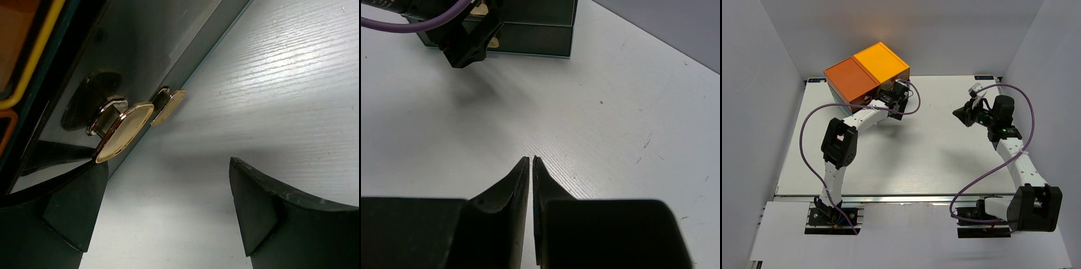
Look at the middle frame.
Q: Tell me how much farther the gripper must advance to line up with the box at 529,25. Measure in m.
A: The box at 529,25: 0.333 m.
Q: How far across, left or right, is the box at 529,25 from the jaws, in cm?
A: Roughly 1.6 cm left.
